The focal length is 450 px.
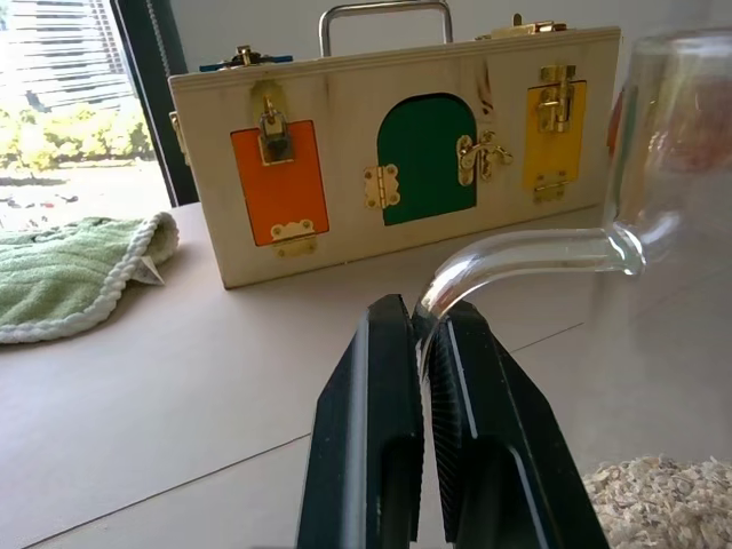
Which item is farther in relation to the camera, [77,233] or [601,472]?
[77,233]

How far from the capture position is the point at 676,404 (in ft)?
0.511

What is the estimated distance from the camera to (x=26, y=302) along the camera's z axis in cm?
26.3

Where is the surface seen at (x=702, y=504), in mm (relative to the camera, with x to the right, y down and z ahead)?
(90, 61, 118)

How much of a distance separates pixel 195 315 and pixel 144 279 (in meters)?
0.070

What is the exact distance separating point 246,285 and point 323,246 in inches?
2.18

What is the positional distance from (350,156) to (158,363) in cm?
15.8

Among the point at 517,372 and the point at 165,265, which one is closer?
the point at 517,372

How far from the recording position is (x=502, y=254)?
3.24 inches

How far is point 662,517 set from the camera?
11.7 cm

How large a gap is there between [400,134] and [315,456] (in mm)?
247

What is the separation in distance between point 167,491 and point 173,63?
0.609 metres

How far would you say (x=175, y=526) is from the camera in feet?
0.458

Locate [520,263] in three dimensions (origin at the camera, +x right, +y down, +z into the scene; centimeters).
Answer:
(2.9, -0.2, 8.3)

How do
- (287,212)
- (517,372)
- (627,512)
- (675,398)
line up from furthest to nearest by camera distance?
(287,212)
(675,398)
(627,512)
(517,372)

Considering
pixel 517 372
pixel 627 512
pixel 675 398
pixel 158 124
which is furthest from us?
pixel 158 124

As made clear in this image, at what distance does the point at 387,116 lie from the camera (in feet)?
0.891

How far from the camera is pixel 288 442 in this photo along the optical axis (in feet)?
0.550

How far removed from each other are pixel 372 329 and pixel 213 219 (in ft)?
0.703

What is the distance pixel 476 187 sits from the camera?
0.311 m

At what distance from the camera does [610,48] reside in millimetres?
299

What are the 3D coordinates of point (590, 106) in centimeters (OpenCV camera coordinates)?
(15.8, -11.9, 31.2)

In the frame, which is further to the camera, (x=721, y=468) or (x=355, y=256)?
(x=355, y=256)
